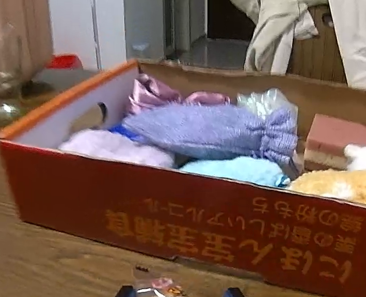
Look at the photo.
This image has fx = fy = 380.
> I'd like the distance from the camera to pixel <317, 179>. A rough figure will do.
23 cm
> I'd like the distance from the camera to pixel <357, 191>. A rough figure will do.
22 cm
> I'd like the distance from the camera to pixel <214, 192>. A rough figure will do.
20 cm
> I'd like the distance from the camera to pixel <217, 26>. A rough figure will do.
465 cm
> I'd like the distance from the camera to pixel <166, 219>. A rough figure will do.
22 cm
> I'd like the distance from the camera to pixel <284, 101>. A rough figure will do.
35 cm
